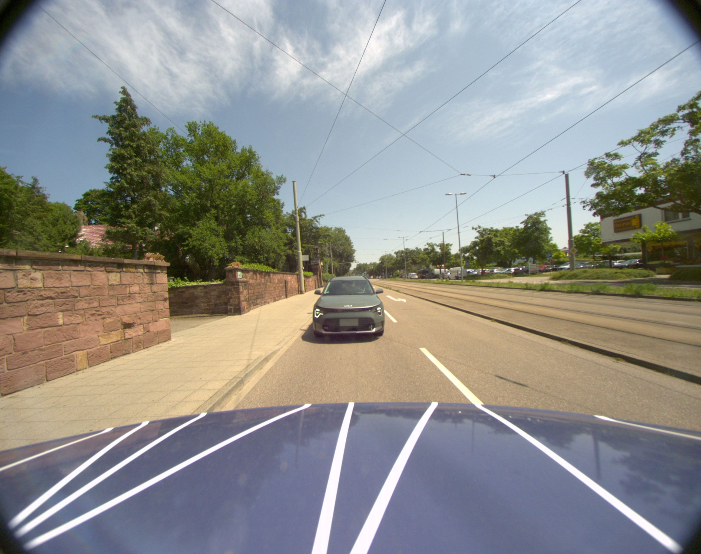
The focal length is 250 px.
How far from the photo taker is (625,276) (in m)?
19.4

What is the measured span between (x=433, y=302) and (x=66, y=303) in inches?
532

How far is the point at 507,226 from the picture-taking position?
73345 millimetres

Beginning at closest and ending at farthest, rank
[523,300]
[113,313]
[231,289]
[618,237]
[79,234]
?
[113,313]
[231,289]
[523,300]
[79,234]
[618,237]

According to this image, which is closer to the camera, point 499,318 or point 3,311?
point 3,311

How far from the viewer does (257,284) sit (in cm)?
1305

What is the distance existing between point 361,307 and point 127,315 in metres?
4.95

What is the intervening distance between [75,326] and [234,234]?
23362 millimetres

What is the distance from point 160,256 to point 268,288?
60.5 feet

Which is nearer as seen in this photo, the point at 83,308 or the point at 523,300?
the point at 83,308

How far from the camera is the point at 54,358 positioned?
12.5 feet

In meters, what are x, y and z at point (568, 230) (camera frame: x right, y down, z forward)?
(21.56, -4.94, 24.45)

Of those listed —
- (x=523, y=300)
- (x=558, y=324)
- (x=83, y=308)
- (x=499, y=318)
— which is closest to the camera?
(x=83, y=308)

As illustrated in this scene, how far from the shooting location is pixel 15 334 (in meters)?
3.39

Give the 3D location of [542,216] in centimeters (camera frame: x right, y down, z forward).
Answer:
(2912, -969, 3767)

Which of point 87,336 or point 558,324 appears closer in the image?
point 87,336

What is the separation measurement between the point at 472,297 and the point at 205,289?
1479cm

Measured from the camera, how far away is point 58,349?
3890 mm

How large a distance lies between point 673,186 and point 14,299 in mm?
27585

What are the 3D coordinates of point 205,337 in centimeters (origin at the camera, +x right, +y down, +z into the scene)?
(-427, 169, 718)

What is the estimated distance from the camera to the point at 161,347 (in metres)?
5.91

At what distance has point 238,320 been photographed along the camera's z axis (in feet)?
33.7

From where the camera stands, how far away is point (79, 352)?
418 centimetres
